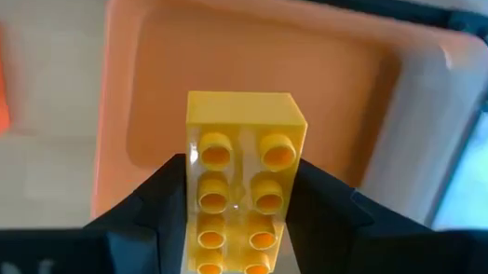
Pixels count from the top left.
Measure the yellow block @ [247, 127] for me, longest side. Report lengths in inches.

2.4 in

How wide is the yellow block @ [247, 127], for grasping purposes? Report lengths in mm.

30 mm

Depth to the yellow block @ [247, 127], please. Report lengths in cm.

8.1 cm

